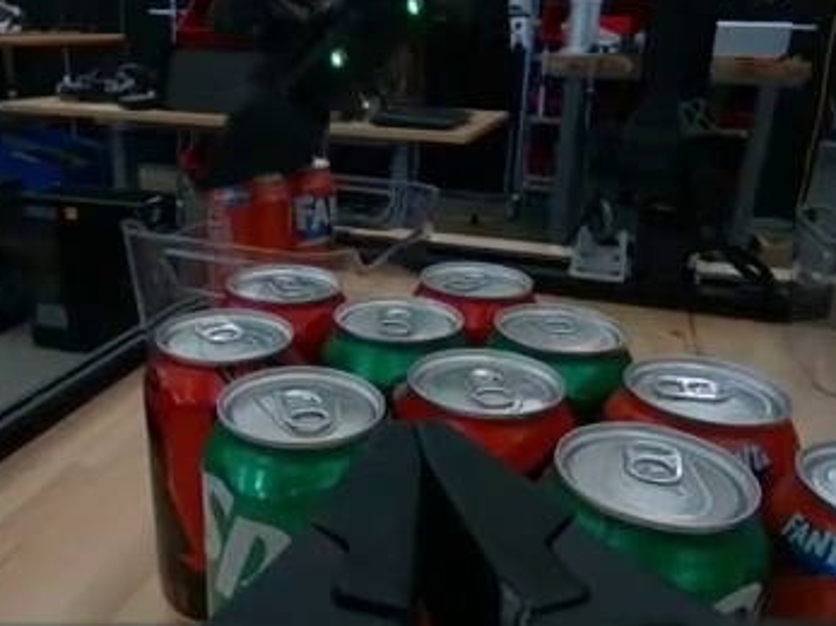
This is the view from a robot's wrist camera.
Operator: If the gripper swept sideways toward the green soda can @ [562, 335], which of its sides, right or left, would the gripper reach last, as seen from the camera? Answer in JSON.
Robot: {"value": "right"}
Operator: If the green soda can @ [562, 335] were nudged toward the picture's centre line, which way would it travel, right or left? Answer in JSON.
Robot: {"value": "left"}
